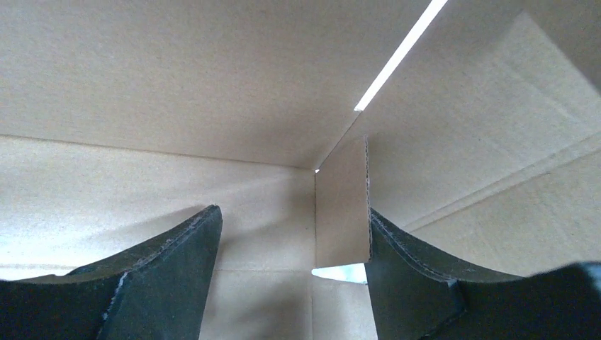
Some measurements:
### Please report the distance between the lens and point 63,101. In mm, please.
119

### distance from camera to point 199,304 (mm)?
117

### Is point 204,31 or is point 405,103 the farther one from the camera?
point 405,103

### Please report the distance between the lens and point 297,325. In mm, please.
152

